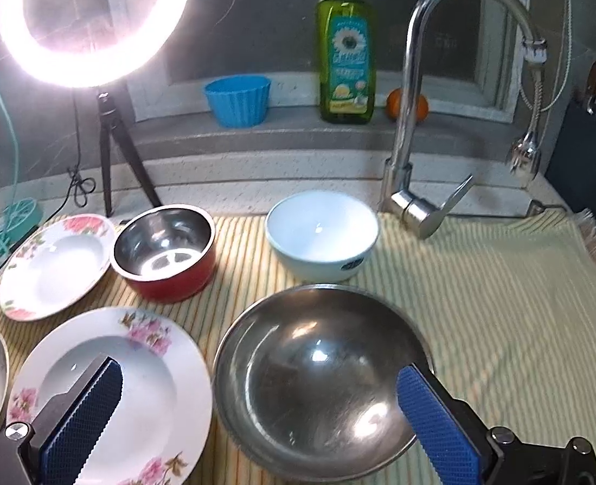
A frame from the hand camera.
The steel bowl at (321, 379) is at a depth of 10.3 inches.
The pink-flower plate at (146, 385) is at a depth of 10.3 inches.
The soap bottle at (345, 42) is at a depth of 22.1 inches.
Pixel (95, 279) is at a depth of 13.8 inches.
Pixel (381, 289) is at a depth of 14.5 inches.
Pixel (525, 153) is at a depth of 17.0 inches.
